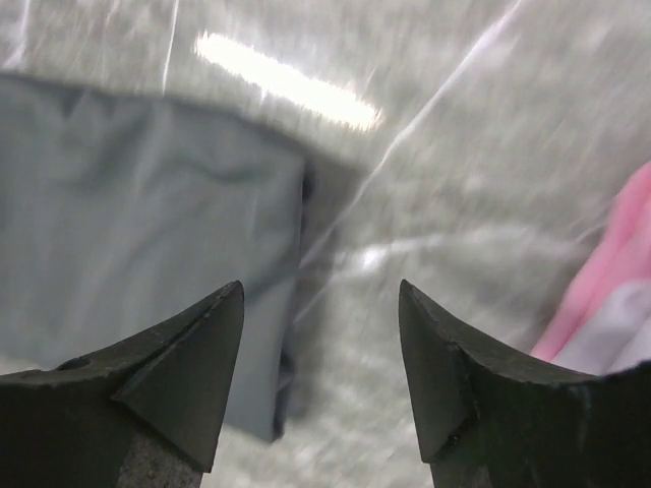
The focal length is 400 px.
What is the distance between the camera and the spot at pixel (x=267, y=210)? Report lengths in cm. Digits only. 22.9
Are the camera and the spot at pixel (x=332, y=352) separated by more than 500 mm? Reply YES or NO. NO
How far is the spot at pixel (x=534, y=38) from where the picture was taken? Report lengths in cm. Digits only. 17.7
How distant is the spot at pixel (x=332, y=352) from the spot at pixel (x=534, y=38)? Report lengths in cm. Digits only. 19.1
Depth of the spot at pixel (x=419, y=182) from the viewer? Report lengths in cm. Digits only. 20.4
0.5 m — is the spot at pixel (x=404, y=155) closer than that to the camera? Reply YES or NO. YES
